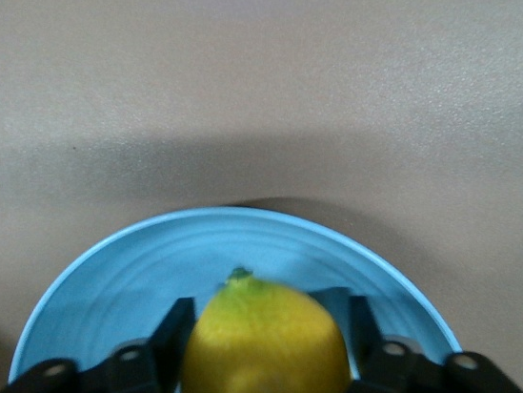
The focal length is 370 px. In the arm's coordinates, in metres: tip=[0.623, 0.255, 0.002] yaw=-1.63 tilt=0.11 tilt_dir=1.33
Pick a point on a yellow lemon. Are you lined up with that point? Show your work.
Yellow lemon: at (266, 351)
Spot straight below the gripper: (272, 309)
Gap right in the picture ≈ 0.006 m
Gap up in the picture ≈ 0.008 m (as if seen from straight overhead; perspective puts the point's pixel below the landing spot)
Picture right, in the arm's axes = (cos(yaw), sin(yaw)) = (cos(-1.63), sin(-1.63)) = (-0.059, -0.998)
Picture up, in the arm's axes = (-sin(yaw), cos(yaw)) = (0.998, -0.059)
Move = gap right × picture right + gap up × picture up = 0.006 × (-0.059, -0.998) + 0.008 × (0.998, -0.059) = (0.008, -0.006) m
Goal = tip + move = (0.623, 0.255) + (0.008, -0.006) = (0.631, 0.249) m
Length of the move = √(0.008² + (-0.006)²) = 0.010 m
Lined up (within 0.02 m)? 0.010 < 0.02, so yes
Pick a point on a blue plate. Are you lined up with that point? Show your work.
Blue plate: at (133, 270)
Spot straight below the gripper: (272, 309)
Gap right in the picture ≈ -0.063 m
Gap up in the picture ≈ 0.016 m
Picture right, in the arm's axes = (cos(yaw), sin(yaw)) = (cos(-1.63), sin(-1.63)) = (-0.059, -0.998)
Picture up, in the arm's axes = (-sin(yaw), cos(yaw)) = (0.998, -0.059)
Move = gap right × picture right + gap up × picture up = -0.063 × (-0.059, -0.998) + 0.016 × (0.998, -0.059) = (0.020, 0.062) m
Goal = tip + move = (0.623, 0.255) + (0.020, 0.062) = (0.643, 0.317) m
Length of the move = √(0.020² + 0.062²) = 0.065 m
Lined up (within 0.02 m)? 0.065 ≥ 0.02, so no
